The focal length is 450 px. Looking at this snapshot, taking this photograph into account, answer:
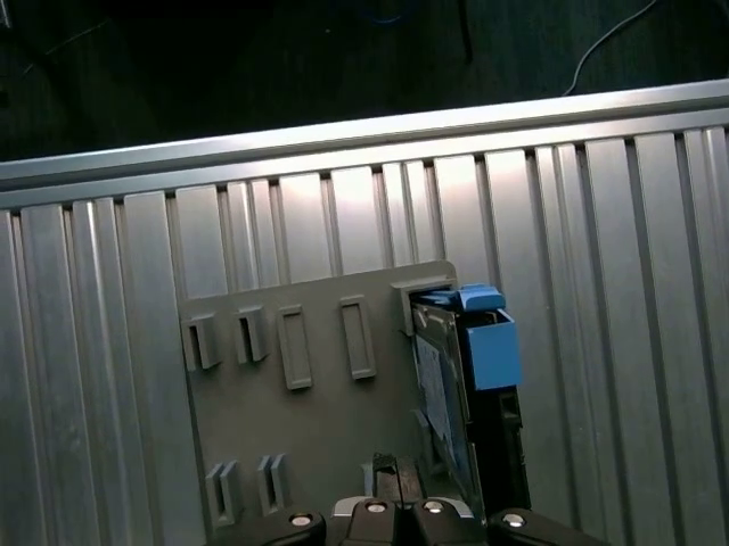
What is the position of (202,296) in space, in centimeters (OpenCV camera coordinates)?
(-12.3, 1.3, 34.0)

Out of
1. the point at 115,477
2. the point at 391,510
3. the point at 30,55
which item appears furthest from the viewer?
the point at 30,55

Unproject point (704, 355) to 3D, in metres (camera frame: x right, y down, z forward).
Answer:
(0.266, 0.060, 0.349)

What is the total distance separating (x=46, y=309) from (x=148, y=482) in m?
0.152

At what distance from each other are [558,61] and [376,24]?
50.5cm

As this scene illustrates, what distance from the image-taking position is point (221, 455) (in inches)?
13.16

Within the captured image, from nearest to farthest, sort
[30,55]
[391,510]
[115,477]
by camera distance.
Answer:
1. [391,510]
2. [115,477]
3. [30,55]

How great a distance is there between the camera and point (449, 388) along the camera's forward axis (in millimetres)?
214

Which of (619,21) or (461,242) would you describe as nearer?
(461,242)

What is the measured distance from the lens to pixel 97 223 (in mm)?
341

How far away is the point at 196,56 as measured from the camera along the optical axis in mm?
1193

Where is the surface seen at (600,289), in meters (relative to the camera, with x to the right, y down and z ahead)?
(0.183, 0.008, 0.347)

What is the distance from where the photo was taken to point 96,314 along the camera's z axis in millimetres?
338

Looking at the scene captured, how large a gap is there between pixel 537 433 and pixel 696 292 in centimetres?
16.8

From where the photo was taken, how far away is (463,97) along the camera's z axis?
3.952 feet

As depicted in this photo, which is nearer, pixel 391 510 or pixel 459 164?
pixel 391 510

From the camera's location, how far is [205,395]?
33.5 centimetres

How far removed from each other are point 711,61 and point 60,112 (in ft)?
5.805

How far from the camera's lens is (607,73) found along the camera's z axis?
121.6 centimetres

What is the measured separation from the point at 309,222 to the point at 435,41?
1.075 metres

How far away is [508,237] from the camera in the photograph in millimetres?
346

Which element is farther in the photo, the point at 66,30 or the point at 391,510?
the point at 66,30

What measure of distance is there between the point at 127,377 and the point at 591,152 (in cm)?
39.6
